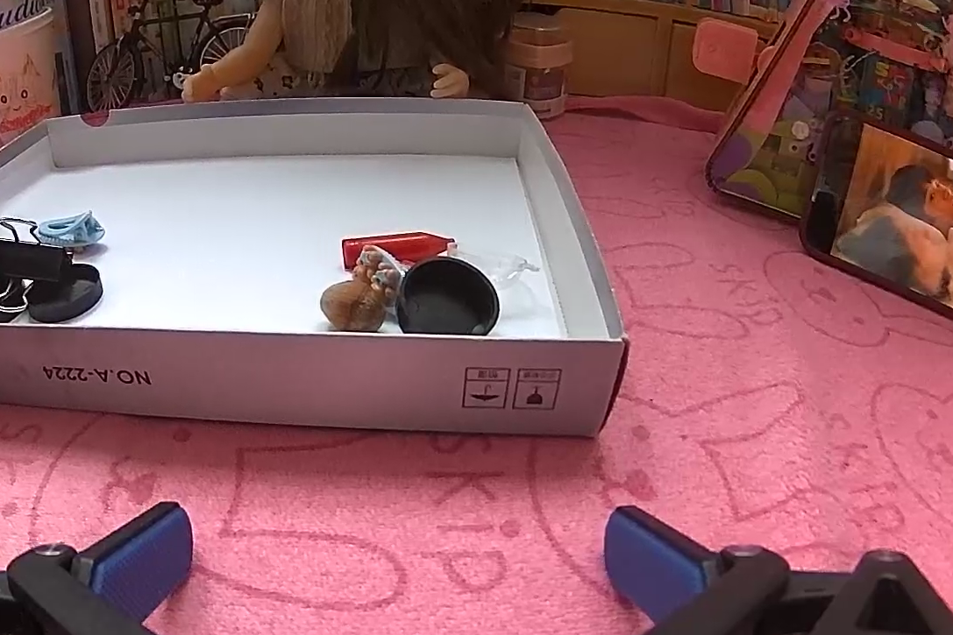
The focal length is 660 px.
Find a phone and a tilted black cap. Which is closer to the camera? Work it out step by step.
Phone: at (942, 243), depth ≈ 24.4 cm
Tilted black cap: at (446, 308), depth ≈ 21.9 cm
Depths: 21.9 < 24.4
Closer to the camera: tilted black cap
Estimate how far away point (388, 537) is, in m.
0.16
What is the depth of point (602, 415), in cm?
18.5
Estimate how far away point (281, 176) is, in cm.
34.1
